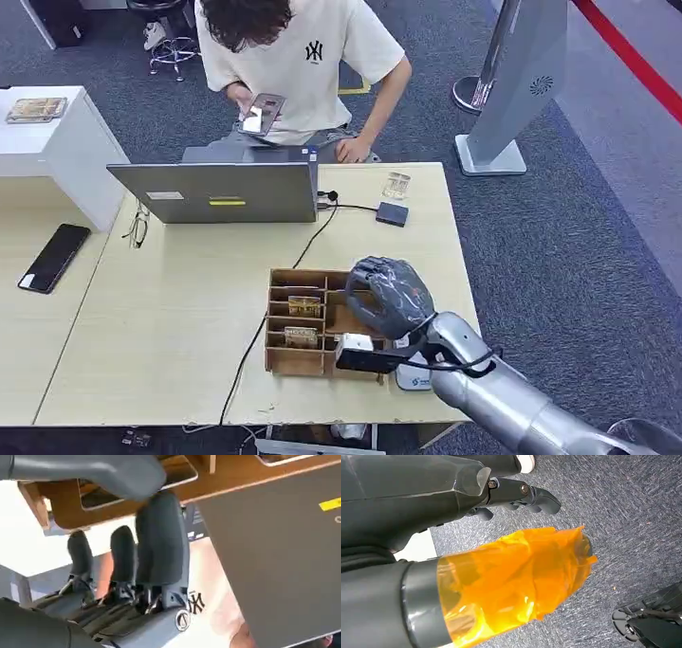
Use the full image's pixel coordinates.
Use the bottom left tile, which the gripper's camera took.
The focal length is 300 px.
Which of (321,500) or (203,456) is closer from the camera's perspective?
(203,456)

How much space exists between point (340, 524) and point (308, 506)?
4.4cm

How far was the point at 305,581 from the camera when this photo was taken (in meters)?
0.336

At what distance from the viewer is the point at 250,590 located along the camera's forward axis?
335 mm

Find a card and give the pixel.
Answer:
[177, 467]

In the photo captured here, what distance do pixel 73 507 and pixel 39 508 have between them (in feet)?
0.064

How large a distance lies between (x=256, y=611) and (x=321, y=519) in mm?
152

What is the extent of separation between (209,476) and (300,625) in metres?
0.206

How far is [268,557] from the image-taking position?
354 mm

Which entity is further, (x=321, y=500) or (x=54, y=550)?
(x=54, y=550)

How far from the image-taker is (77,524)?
17.6 cm

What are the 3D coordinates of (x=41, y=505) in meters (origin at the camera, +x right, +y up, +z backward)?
(-0.078, 0.028, -0.177)

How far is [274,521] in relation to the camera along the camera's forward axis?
14.94 inches

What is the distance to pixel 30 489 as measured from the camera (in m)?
0.166

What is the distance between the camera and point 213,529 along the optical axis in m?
0.380

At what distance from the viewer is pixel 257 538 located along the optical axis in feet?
1.208

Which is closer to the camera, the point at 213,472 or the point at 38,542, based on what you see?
the point at 213,472

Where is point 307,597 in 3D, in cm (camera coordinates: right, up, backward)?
(15.1, -5.1, -32.6)
